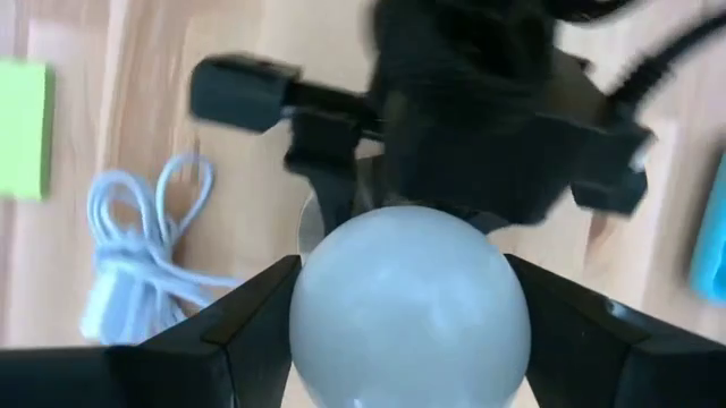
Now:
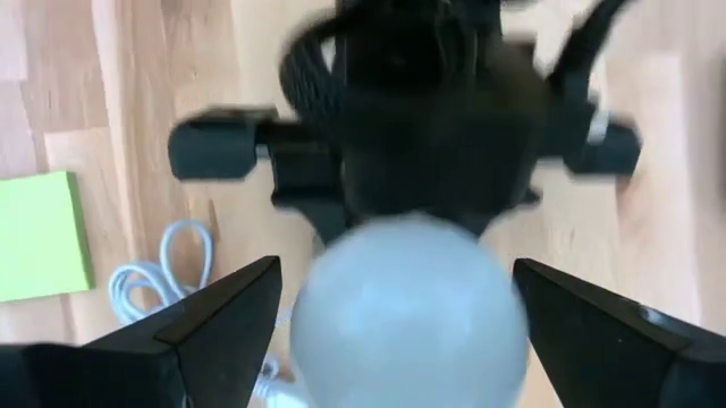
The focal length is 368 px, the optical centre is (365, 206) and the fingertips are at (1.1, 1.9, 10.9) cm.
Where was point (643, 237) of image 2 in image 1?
[603, 282]
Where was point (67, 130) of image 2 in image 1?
[58, 21]
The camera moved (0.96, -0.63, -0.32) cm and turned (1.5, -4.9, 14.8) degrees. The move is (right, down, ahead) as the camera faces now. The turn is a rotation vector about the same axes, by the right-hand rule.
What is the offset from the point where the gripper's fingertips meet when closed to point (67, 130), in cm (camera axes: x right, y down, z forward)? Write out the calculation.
Same point in image 1: (58, 21)
Lens distortion: small
Corrected for the turn = (58, 21) rotated by (-1.5, 4.9, -14.8) degrees = (78, 119)
Disparity in x = 78 - 67 = 11 px
Pixels from centre = 78 - 365 = -287 px
Depth = (focal length * move right - pixels from centre * move ahead) / disparity = (368 * 0.96 - (-287) * (-0.32)) / 11 = (353.28 - 91.84) / 11 = 261.44 / 11 = 23.8 cm
Right of the camera ≈ -19.6 cm
Down from the camera ≈ -5.0 cm
From the fingertips = (right, down, depth) - fingertips = (-19.6, -5.0, 23.8) - (1.1, 1.9, 10.9) = (-20.7, -6.9, 12.9) cm
Between the fingers? no
